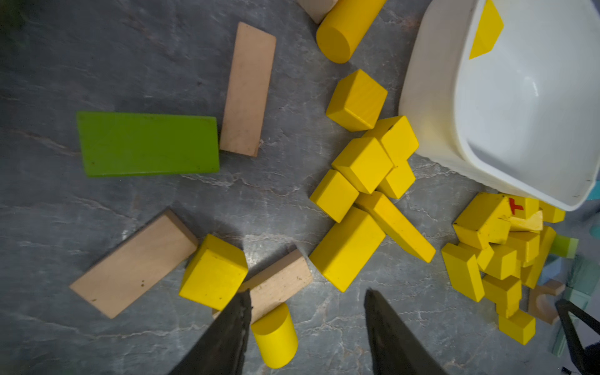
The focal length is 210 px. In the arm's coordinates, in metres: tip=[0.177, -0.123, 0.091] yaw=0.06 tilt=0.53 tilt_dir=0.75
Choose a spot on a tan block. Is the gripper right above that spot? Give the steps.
Tan block: pixel (278, 278)
Spot straight below the gripper: (261, 238)
Gap right in the image ≈ 0.008 m
Gap up in the image ≈ -0.027 m
Image right, in the arm's axes = (cos(yaw), sin(yaw)) = (cos(0.06), sin(0.06)) = (0.998, 0.060)
Image up, in the arm's axes = (-sin(yaw), cos(yaw)) = (-0.060, 0.998)
Move = gap right × image right + gap up × image up = 0.008 × (0.998, 0.060) + (-0.027) × (-0.060, 0.998) = (0.010, -0.026) m
Target = tip + move = (0.177, -0.123) + (0.010, -0.026) = (0.187, -0.149) m
Distance to move = √(0.010² + (-0.026)²) = 0.028 m
Lined up (within 0.02 m)? 0.028 ≥ 0.02, so no
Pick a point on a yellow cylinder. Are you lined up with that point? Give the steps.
Yellow cylinder: pixel (275, 338)
Spot straight below the gripper: (261, 238)
Gap right in the image ≈ 0.001 m
Gap up in the image ≈ -0.060 m
Image right, in the arm's axes = (cos(yaw), sin(yaw)) = (cos(0.06), sin(0.06)) = (0.998, 0.060)
Image up, in the arm's axes = (-sin(yaw), cos(yaw)) = (-0.060, 0.998)
Move = gap right × image right + gap up × image up = 0.001 × (0.998, 0.060) + (-0.060) × (-0.060, 0.998) = (0.005, -0.060) m
Target = tip + move = (0.177, -0.123) + (0.005, -0.060) = (0.182, -0.183) m
Distance to move = √(0.005² + (-0.060)²) = 0.060 m
Lined up (within 0.02 m)? 0.060 ≥ 0.02, so no
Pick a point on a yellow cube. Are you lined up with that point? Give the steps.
Yellow cube: pixel (213, 272)
Spot straight below the gripper: (261, 238)
Gap right in the image ≈ -0.036 m
Gap up in the image ≈ -0.004 m
Image right, in the arm's axes = (cos(yaw), sin(yaw)) = (cos(0.06), sin(0.06)) = (0.998, 0.060)
Image up, in the arm's axes = (-sin(yaw), cos(yaw)) = (-0.060, 0.998)
Move = gap right × image right + gap up × image up = -0.036 × (0.998, 0.060) + (-0.004) × (-0.060, 0.998) = (-0.036, -0.006) m
Target = tip + move = (0.177, -0.123) + (-0.036, -0.006) = (0.141, -0.129) m
Distance to move = √((-0.036)² + (-0.006)²) = 0.036 m
Lined up (within 0.02 m)? 0.036 ≥ 0.02, so no
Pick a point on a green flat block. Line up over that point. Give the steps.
Green flat block: pixel (147, 144)
Spot straight below the gripper: (261, 238)
Gap right in the image ≈ -0.063 m
Gap up in the image ≈ 0.068 m
Image right, in the arm's axes = (cos(yaw), sin(yaw)) = (cos(0.06), sin(0.06)) = (0.998, 0.060)
Image up, in the arm's axes = (-sin(yaw), cos(yaw)) = (-0.060, 0.998)
Move = gap right × image right + gap up × image up = -0.063 × (0.998, 0.060) + 0.068 × (-0.060, 0.998) = (-0.067, 0.064) m
Target = tip + move = (0.177, -0.123) + (-0.067, 0.064) = (0.110, -0.059) m
Distance to move = √((-0.067)² + 0.064²) = 0.093 m
Lined up before moving (within 0.02 m)? 0.093 ≥ 0.02, so no
